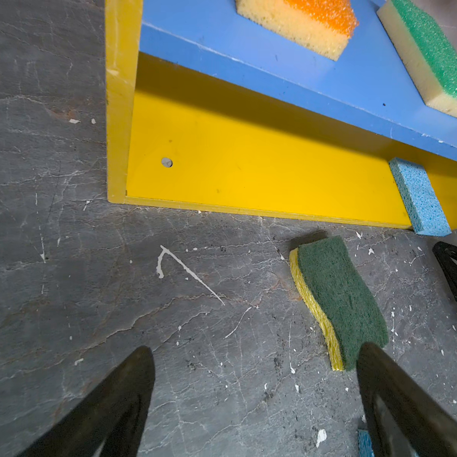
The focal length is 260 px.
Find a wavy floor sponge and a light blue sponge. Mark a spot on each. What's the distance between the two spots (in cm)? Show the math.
Wavy floor sponge: pixel (337, 297), depth ~ 24.5 cm
Light blue sponge: pixel (421, 202), depth ~ 38.6 cm
Offset across the image ~ 19.5 cm
Depth offset = 38.6 - 24.5 = 14.1 cm
Distance = sqrt(offset across the image**2 + depth offset**2) = sqrt(19.5**2 + 14.1**2) = 24.1 cm
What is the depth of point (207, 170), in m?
0.248
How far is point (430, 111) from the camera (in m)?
0.205
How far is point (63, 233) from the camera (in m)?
0.184
